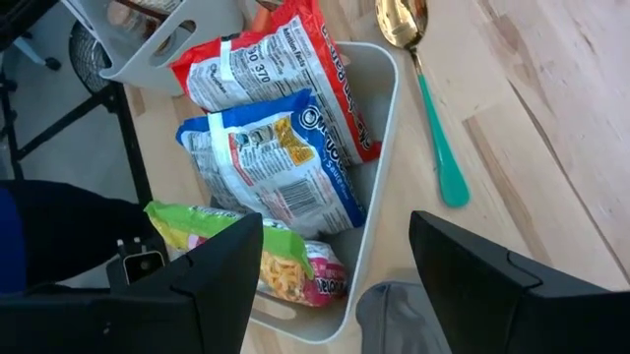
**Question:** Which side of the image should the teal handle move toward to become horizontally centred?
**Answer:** left

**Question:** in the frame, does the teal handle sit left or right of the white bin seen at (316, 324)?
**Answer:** right

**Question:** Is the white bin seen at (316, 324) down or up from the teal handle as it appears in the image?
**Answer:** down

